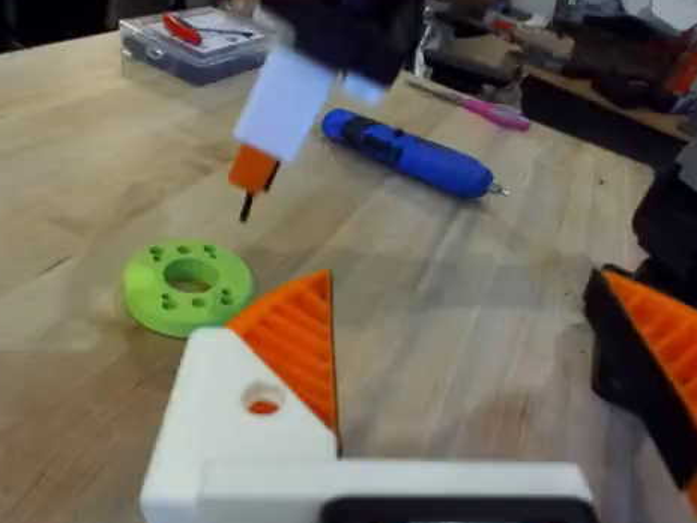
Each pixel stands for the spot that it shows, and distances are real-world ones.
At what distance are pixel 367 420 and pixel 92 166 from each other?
1.119ft

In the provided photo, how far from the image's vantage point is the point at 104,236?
42.1cm

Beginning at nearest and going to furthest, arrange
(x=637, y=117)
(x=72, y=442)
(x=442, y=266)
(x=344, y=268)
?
1. (x=72, y=442)
2. (x=344, y=268)
3. (x=442, y=266)
4. (x=637, y=117)

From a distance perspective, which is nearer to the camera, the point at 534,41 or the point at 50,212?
the point at 50,212

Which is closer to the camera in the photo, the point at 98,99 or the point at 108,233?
the point at 108,233

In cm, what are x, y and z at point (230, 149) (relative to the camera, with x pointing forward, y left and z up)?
(58.1, 12.6, 11.9)

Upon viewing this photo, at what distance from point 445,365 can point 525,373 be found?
0.066 metres

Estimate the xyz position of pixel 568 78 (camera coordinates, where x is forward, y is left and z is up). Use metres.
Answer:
(1.934, -0.764, 0.634)

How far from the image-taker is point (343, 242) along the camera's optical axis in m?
0.498

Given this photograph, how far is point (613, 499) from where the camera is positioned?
13.68 inches

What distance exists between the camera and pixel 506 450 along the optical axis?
0.358 metres

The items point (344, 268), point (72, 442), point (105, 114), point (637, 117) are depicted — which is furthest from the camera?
point (637, 117)

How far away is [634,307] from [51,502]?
26.8 cm

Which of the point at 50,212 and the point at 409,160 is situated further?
the point at 409,160

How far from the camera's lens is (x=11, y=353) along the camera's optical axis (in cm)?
31.7

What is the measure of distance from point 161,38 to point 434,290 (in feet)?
1.575

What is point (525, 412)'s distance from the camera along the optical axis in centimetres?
38.8

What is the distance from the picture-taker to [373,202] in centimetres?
57.2

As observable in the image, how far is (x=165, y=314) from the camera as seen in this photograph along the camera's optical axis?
1.141 feet

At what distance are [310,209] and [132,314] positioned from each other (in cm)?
21.4

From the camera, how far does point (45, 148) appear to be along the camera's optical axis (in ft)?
1.623

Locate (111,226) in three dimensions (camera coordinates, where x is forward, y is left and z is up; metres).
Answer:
(0.432, 0.189, 0.028)

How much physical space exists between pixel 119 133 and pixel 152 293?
0.873 feet
